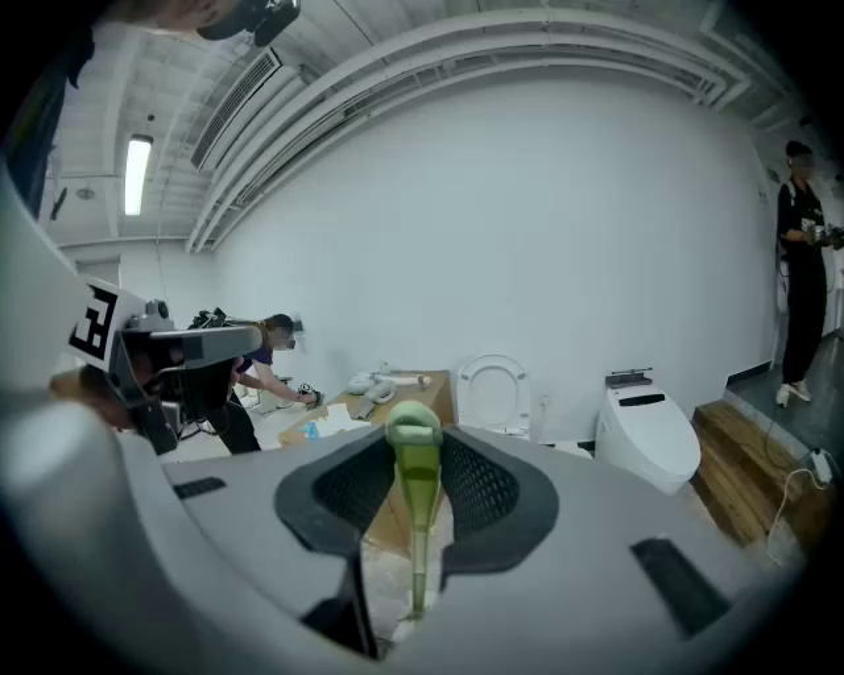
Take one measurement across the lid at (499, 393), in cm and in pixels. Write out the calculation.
Actual size ≈ 36.3 cm
Opposite edges: (456, 393), (529, 393)
Size in pixels = 529 - 456 = 73 px
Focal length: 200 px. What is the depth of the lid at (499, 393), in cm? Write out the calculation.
Depth = focal length * actual size / size in pixels = 200 * 36.3 / 73 = 99.5 cm
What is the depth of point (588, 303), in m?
0.89
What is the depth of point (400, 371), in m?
1.38
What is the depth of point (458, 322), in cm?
117.7
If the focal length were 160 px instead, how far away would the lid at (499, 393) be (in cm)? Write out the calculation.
Depth = focal length * actual size / size in pixels = 160 * 36.3 / 73 = 79.6 cm
